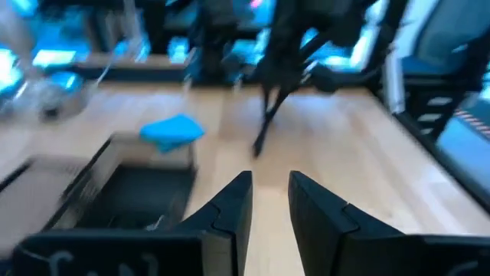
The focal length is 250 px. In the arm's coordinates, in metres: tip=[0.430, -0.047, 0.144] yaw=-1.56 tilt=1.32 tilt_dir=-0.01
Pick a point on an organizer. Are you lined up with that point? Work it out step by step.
Organizer: pixel (131, 200)
Where the gripper would land if it went straight down: below the picture
Offset right in the picture ≈ -0.137 m
Offset up in the picture ≈ 0.118 m
Picture right, in the arm's axes = (cos(yaw), sin(yaw)) = (cos(-1.56), sin(-1.56)) = (0.011, -1.000)
Picture up, in the arm's axes = (-sin(yaw), cos(yaw)) = (1.000, 0.011)
Move = offset right · picture right + offset up · picture up = -0.137 · (0.011, -1.000) + 0.118 · (1.000, 0.011) = (0.116, 0.138) m
Target = tip + move = (0.430, -0.047) + (0.116, 0.138) = (0.546, 0.091) m
Distance to move = √(0.116² + 0.138²) = 0.180 m
Lined up (within 0.02 m)? 0.180 ≥ 0.02, so no
